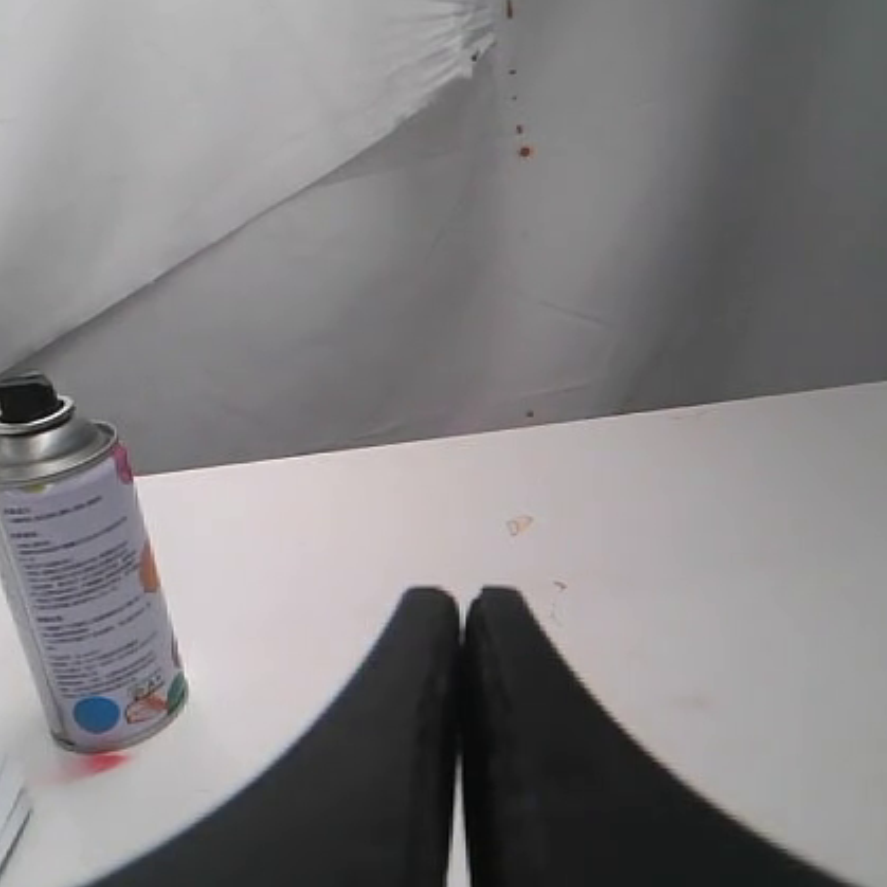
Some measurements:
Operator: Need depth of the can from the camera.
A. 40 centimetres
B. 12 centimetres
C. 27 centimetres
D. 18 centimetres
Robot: A
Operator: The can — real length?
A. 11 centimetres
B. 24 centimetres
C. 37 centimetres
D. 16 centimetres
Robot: D
